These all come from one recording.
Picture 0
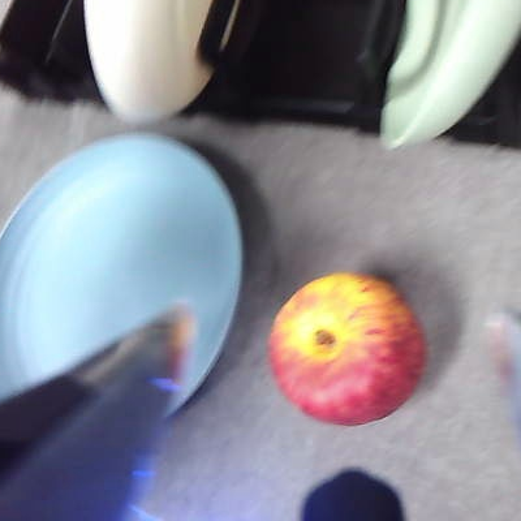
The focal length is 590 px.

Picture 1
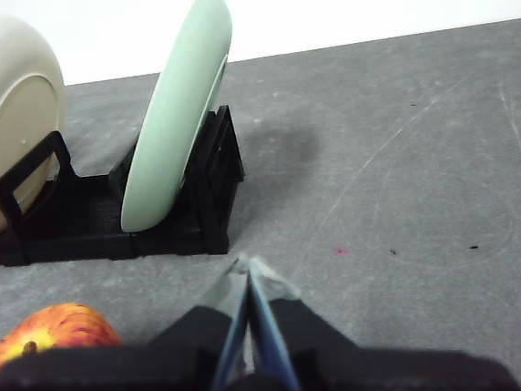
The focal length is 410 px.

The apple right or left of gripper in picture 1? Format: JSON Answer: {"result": "left"}
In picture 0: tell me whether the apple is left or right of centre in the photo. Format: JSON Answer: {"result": "right"}
